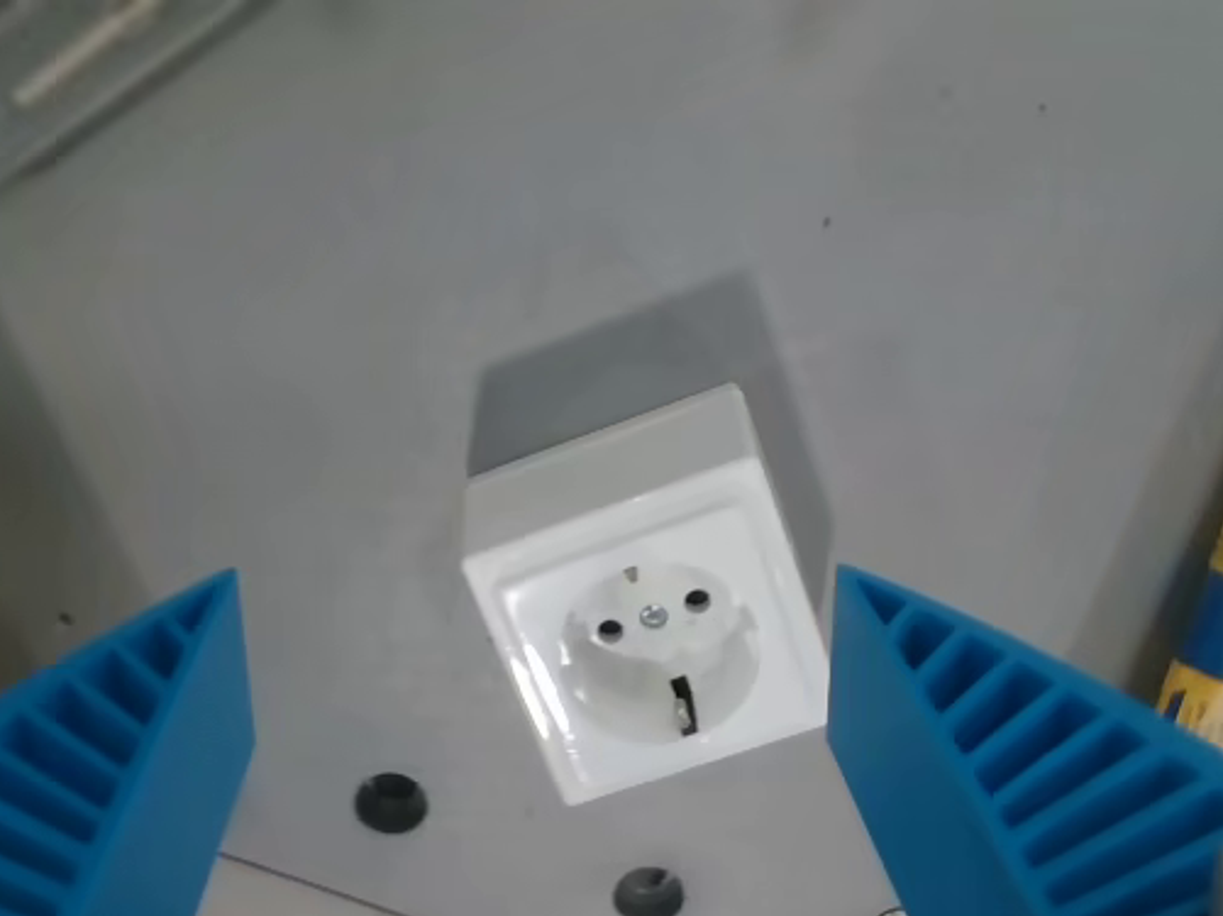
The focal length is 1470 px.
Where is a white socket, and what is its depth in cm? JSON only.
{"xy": [631, 563], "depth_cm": 28.3}
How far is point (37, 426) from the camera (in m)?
0.33
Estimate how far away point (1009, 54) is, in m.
0.29
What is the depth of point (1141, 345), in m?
0.31
